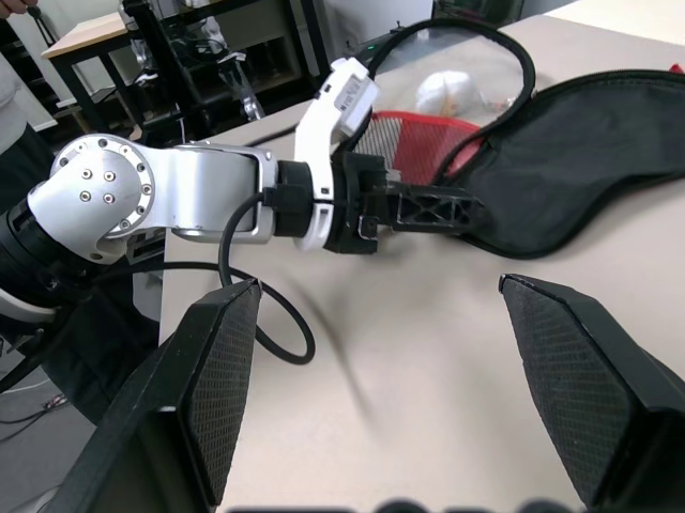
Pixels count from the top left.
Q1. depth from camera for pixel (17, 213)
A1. 233 mm

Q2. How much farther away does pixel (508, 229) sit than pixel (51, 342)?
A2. 46 mm

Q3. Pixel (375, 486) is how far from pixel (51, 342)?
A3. 217 mm

